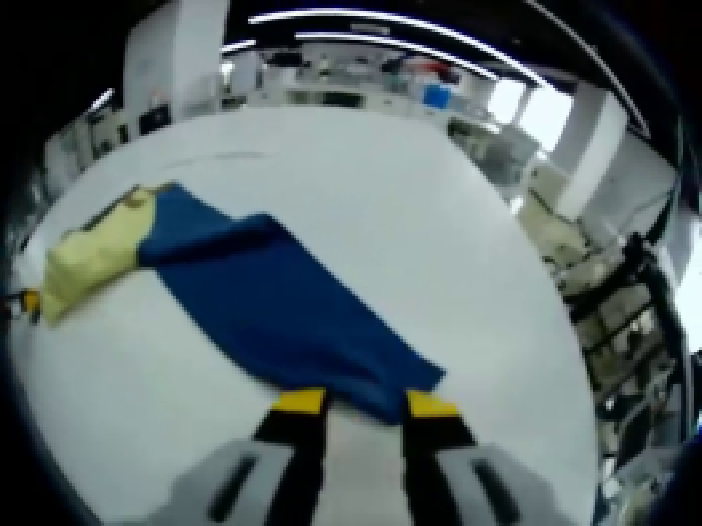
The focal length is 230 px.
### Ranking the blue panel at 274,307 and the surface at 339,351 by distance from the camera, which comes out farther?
blue panel at 274,307

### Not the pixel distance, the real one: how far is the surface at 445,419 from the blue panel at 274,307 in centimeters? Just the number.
13.5

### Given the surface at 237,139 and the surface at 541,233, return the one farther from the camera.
surface at 541,233

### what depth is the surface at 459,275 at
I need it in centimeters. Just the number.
21.3

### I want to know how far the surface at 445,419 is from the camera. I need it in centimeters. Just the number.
7.7

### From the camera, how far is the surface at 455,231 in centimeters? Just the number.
25.9

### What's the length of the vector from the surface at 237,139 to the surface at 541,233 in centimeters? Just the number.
292.5

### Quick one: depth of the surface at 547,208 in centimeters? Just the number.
262.6

